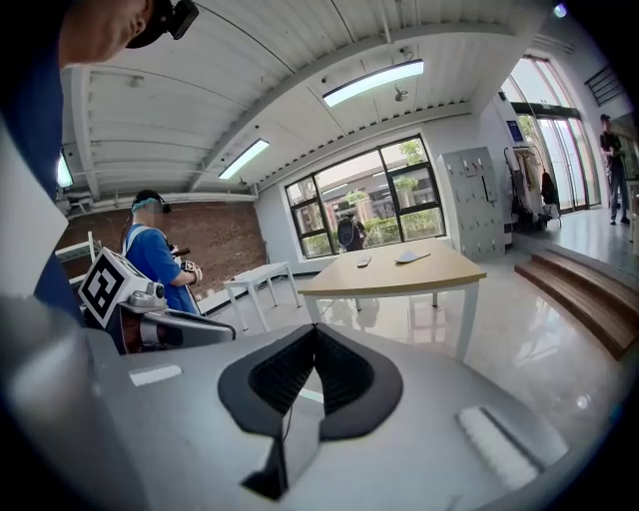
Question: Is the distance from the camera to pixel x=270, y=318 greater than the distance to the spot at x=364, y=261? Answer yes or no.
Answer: yes

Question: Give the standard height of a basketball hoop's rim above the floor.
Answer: 10 feet (about 3.05 m)

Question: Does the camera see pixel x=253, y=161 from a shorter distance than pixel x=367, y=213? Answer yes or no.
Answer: yes

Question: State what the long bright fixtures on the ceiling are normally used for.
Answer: Lighting the room

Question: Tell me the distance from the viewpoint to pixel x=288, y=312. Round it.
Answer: Its depth is about 2.1 metres.

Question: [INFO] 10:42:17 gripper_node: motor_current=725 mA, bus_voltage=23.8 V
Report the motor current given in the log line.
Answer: The motor current is 725 mA.

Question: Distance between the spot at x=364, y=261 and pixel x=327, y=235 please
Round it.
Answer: Just about 2.6 metres.

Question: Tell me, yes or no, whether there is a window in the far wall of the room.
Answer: Yes, there is.

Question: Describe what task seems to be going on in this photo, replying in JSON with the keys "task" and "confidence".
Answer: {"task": "people operating hand-held grippers in a workspace, perhaps to record demonstrations", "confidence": "medium"}

